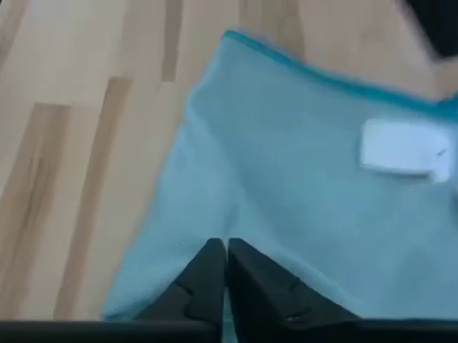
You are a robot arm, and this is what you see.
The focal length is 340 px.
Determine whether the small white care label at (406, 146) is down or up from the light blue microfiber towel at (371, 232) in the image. up
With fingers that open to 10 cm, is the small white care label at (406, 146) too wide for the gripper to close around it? nope
